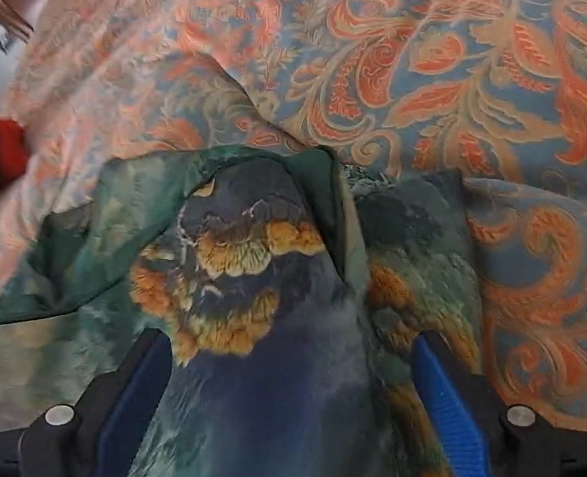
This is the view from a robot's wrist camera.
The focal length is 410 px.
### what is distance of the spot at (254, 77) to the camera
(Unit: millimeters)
Close to 336 mm.

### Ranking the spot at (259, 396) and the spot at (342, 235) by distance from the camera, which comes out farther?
the spot at (342, 235)

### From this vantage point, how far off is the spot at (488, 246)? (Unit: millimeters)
172 mm.

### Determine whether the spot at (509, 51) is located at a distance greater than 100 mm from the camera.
Yes.

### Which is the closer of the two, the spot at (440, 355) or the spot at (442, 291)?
The spot at (440, 355) is in front.

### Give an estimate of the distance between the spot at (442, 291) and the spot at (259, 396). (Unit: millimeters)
That's roughly 80 mm.

